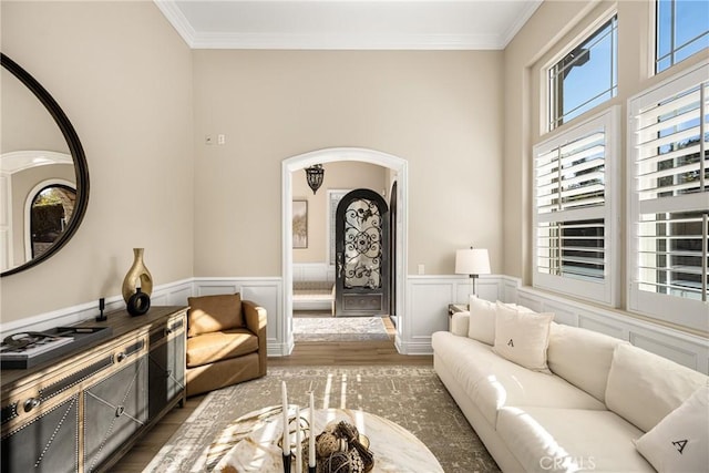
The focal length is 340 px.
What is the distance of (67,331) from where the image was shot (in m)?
2.05

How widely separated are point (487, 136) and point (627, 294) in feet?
8.10

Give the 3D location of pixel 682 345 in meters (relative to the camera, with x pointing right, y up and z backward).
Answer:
(1.85, -0.61, -1.94)

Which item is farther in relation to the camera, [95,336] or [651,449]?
[95,336]

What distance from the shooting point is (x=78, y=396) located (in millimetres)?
1780

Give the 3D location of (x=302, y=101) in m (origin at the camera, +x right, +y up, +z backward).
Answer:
(-0.63, 1.64, -4.20)

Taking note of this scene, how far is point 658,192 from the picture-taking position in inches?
85.1

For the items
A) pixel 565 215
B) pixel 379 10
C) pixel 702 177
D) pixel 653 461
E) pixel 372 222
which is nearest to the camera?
pixel 653 461

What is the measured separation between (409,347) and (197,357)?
2.39 meters

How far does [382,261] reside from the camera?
622cm

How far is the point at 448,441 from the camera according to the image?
242 centimetres

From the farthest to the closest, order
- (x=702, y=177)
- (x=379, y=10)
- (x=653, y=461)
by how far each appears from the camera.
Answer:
(x=379, y=10) → (x=702, y=177) → (x=653, y=461)

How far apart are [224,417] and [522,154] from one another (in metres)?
3.87

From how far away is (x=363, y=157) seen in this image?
427 centimetres

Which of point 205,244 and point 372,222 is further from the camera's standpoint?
point 372,222

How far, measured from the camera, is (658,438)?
145 cm

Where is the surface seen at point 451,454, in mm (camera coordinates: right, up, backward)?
(639, -1438, -2271)

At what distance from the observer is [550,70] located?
3557 mm

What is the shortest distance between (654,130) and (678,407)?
5.33 ft

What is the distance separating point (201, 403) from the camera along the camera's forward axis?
9.84 ft

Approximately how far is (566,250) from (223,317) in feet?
11.3

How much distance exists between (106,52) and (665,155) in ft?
13.1

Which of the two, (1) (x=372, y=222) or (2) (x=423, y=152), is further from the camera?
(1) (x=372, y=222)
